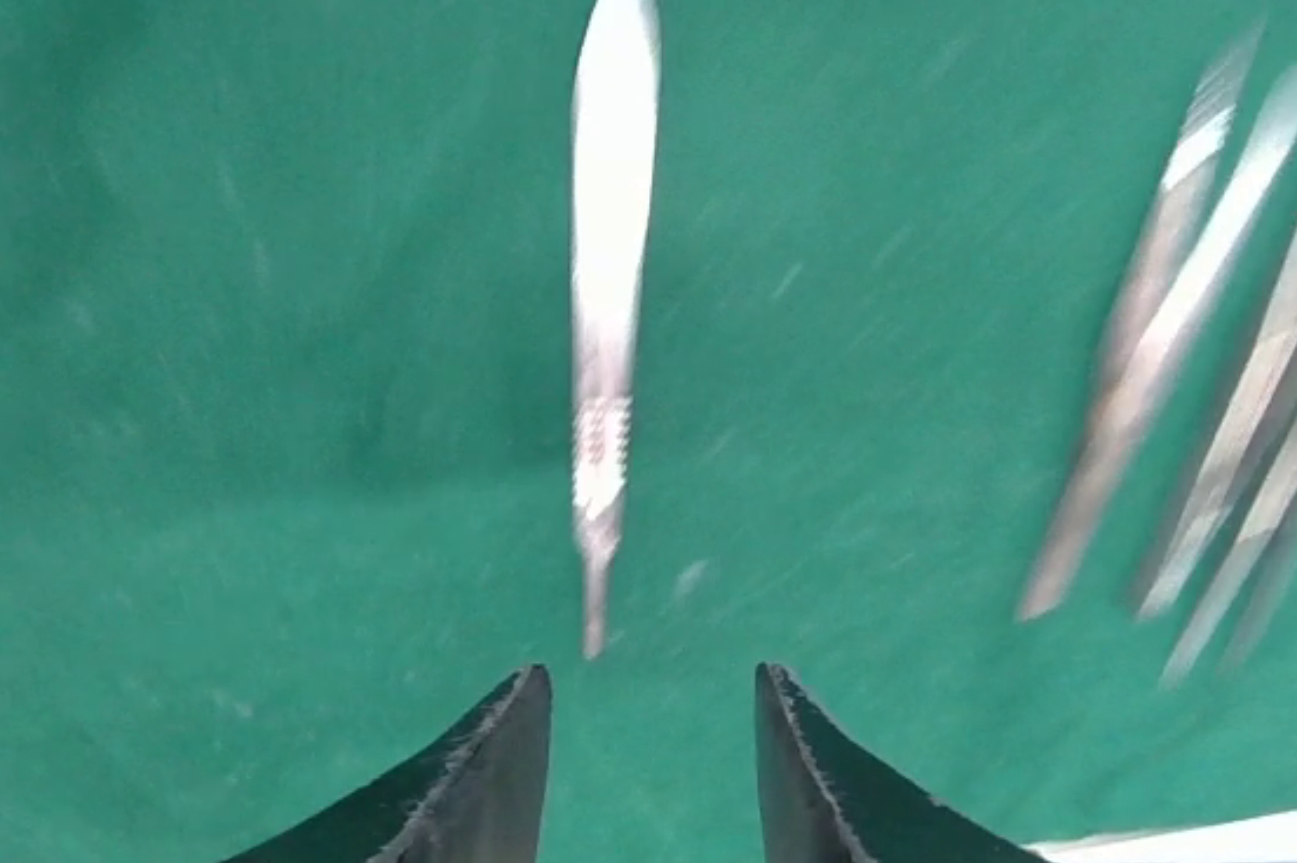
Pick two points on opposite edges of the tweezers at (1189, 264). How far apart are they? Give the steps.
Actual size: about 11.3 cm
Edges: (1034, 566), (1292, 68)
Size in the image = sqrt((1292 - 1034)^2 + (566 - 68)^2) = 561 px
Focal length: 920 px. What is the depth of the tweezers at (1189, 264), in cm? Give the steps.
Depth = focal length * actual size / size in the image = 920 * 11.3 / 561 = 18.5 cm
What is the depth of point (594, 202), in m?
0.160
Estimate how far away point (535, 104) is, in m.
0.150
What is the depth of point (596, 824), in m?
0.250
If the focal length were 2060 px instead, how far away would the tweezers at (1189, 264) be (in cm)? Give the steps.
Depth = focal length * actual size / size in the image = 2060 * 11.3 / 561 = 41.5 cm
